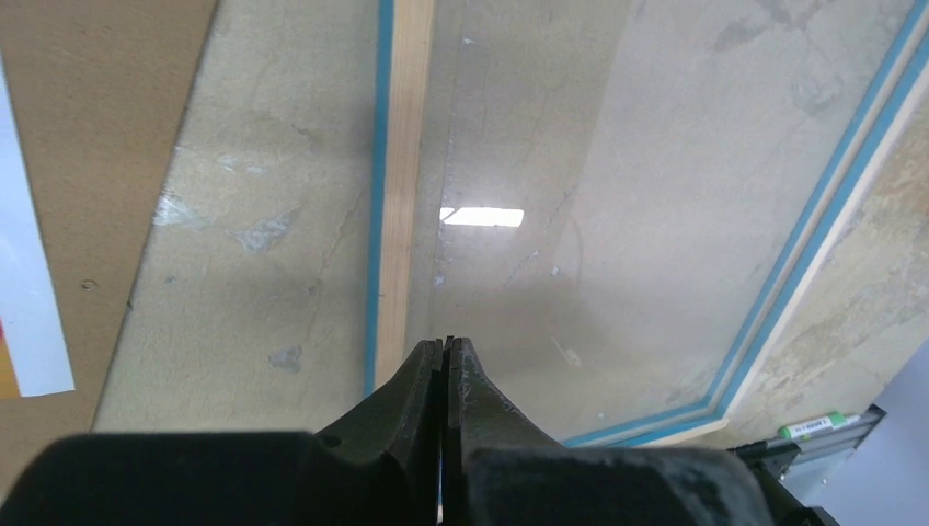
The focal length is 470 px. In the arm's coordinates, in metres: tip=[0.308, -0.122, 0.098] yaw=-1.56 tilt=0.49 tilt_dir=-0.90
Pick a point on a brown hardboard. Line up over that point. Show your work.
Brown hardboard: pixel (101, 55)
Spot straight below the gripper: (380, 233)
Error right in the image ~ -0.081 m
Error up in the image ~ 0.080 m
Image right, in the arm's axes = (cos(yaw), sin(yaw)) = (cos(-1.56), sin(-1.56)) = (0.011, -1.000)
Image up, in the arm's axes = (-sin(yaw), cos(yaw)) = (1.000, 0.011)
Move = error right * image right + error up * image up = -0.081 * (0.011, -1.000) + 0.080 * (1.000, 0.011) = (0.079, 0.082) m
New position = tip + move = (0.308, -0.122) + (0.079, 0.082) = (0.387, -0.040) m
Distance to move = sqrt(0.079**2 + 0.082**2) = 0.114 m
Lined up already (within 0.02 m)? 0.114 >= 0.02, so no
